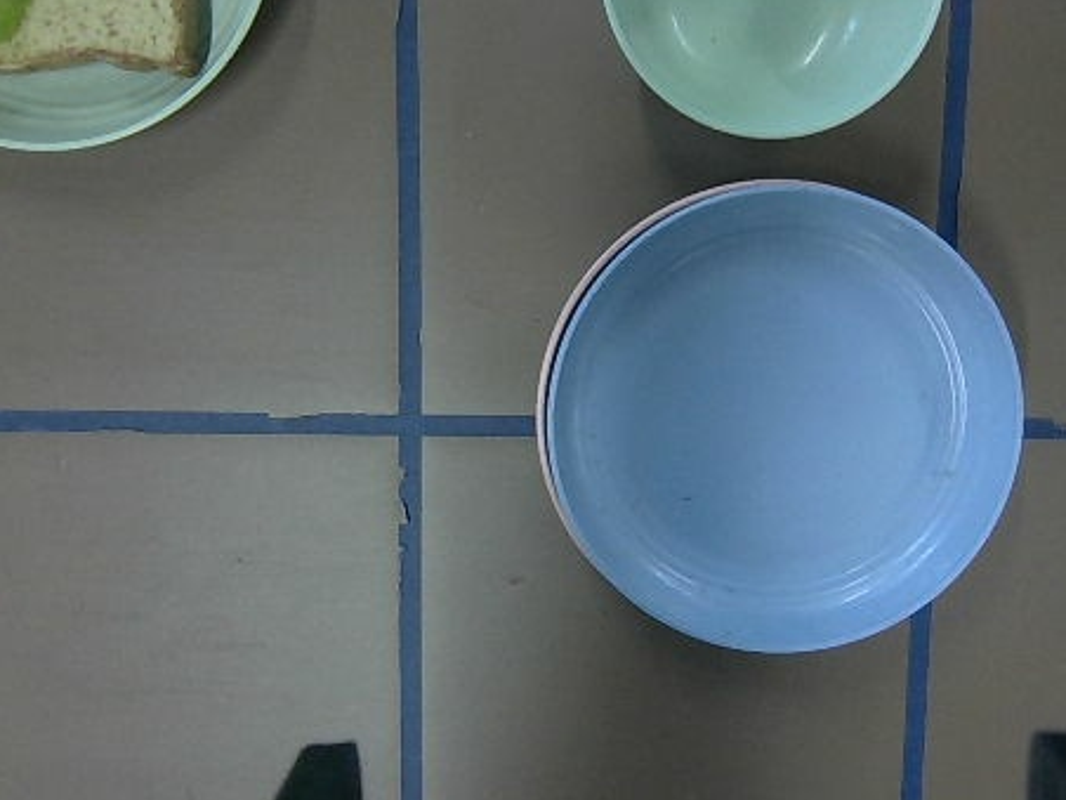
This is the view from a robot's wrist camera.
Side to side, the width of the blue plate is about 20.9 cm.
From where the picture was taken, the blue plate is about 49.3 cm away.
